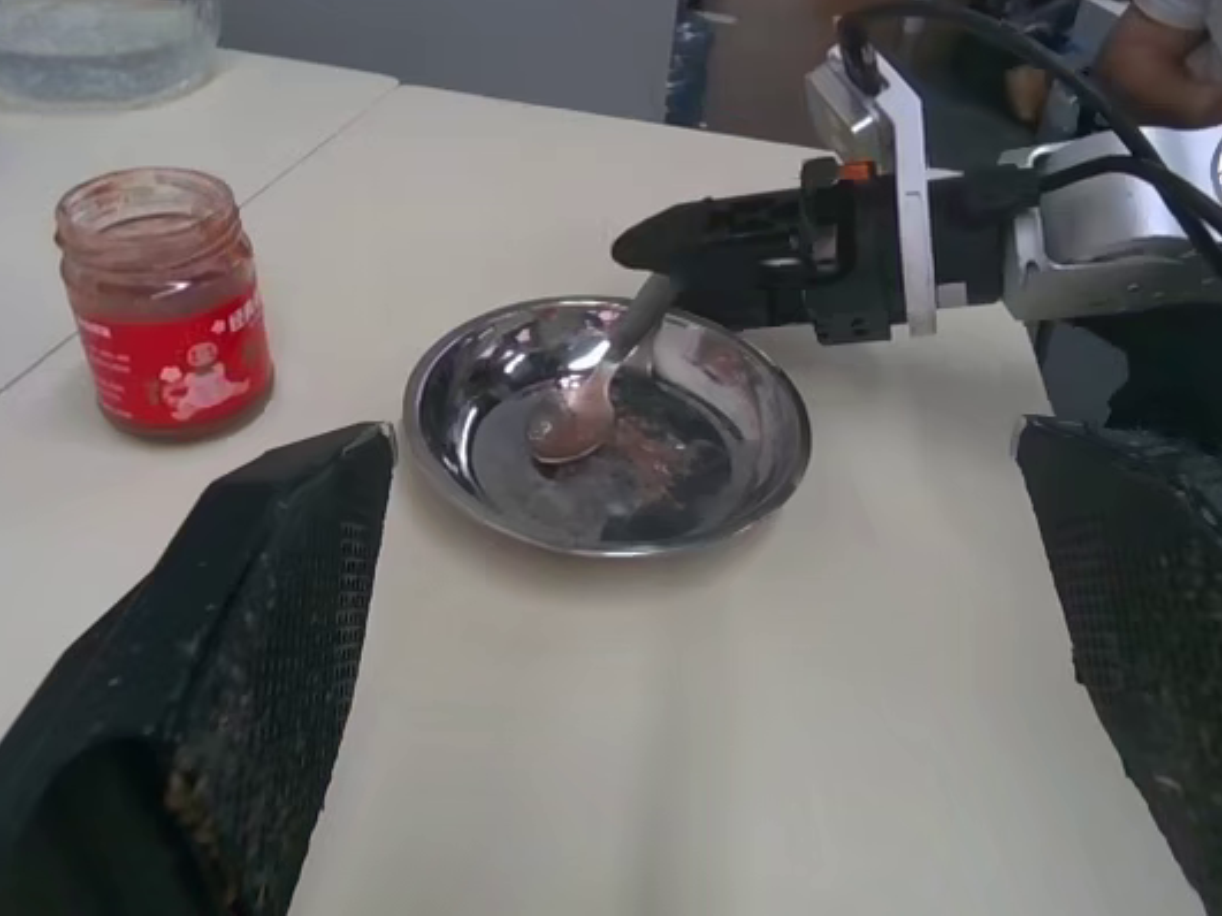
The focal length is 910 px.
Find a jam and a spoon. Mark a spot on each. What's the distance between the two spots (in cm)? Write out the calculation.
Jam: at (164, 304), depth ≈ 27.5 cm
Spoon: at (599, 376), depth ≈ 34.5 cm
Offset in the image plane ≈ 13.2 cm
Depth offset = 34.5 − 27.5 = 7.0 cm
Total distance = √(offset in the image plane² + depth offset²) = √(13.2² + 7.0²) = 14.9 cm
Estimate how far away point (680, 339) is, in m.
0.351
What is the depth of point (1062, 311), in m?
0.301
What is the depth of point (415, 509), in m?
0.293
